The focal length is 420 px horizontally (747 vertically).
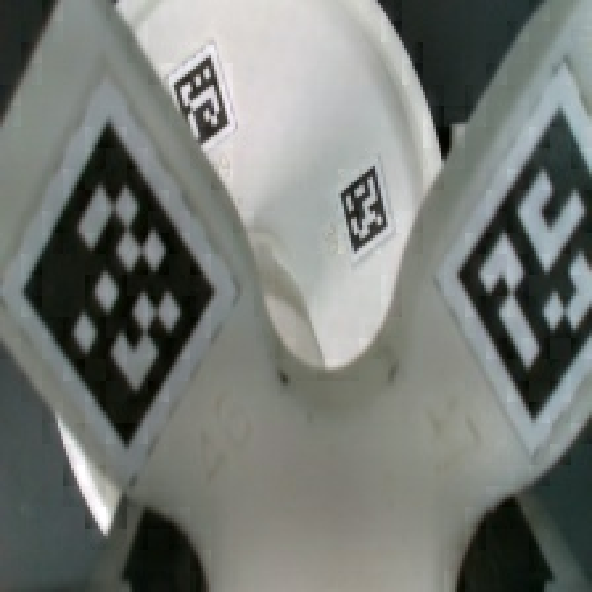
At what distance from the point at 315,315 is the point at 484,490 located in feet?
0.54

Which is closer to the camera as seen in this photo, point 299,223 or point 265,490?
point 265,490

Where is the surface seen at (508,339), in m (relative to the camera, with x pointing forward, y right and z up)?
(0.064, 0.032, -0.004)

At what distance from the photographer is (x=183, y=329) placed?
0.06 metres

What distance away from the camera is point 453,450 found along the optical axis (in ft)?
0.23

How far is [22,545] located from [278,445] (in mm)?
227

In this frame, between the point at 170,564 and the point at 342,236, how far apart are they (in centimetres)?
17.5

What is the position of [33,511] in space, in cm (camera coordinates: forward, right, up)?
(22.7, -14.5, -6.7)

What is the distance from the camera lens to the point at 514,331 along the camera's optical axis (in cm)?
6.4

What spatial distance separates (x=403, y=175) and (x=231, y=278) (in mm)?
185

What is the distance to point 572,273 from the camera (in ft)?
0.21

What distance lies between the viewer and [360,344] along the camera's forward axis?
0.24 metres

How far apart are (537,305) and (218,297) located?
0.05 meters

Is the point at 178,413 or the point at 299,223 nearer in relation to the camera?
the point at 178,413

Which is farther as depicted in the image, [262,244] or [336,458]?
[262,244]

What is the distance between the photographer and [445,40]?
223mm

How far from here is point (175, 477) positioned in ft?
0.22

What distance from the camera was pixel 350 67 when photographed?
222mm

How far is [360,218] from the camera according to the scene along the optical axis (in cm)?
23.1

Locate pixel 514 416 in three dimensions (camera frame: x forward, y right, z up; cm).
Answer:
(6.7, 3.4, -1.1)
